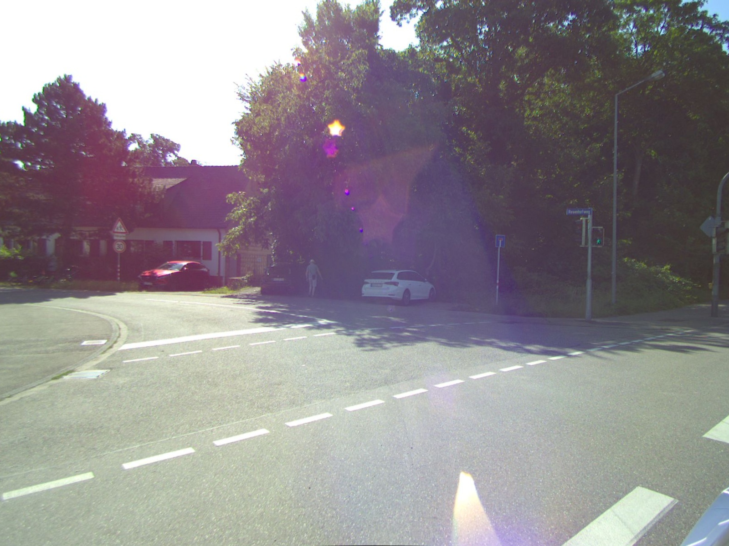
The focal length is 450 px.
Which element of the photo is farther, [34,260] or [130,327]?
[34,260]

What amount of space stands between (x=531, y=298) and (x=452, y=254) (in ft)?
16.3

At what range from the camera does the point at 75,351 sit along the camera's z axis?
7.90m

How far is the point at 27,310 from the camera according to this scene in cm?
1302

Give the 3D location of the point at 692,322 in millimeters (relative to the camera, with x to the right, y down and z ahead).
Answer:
(10150, 1468, 13766)

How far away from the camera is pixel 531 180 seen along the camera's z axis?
25.0m

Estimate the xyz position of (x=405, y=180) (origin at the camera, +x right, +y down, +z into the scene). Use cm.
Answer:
(186, -405, 2042)

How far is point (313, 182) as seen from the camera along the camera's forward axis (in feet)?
64.1

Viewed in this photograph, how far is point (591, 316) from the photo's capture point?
1424 centimetres

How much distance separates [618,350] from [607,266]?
1740 cm

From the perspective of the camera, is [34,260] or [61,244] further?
[34,260]

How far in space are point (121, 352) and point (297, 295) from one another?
521 inches

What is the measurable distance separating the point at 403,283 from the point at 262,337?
9838mm

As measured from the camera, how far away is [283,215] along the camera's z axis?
21.5 metres

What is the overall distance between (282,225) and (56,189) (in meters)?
12.5

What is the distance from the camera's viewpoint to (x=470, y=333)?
9955 mm

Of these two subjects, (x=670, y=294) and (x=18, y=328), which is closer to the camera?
(x=18, y=328)

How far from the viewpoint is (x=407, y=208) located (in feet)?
67.0

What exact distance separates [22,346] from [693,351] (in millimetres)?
12026

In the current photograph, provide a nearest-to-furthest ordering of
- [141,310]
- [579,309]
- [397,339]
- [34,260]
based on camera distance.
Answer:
[397,339] < [141,310] < [579,309] < [34,260]

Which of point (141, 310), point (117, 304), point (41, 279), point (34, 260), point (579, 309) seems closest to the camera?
point (141, 310)

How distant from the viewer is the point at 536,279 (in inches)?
800

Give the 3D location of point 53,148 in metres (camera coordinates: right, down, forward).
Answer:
(-15.81, -6.12, 23.30)
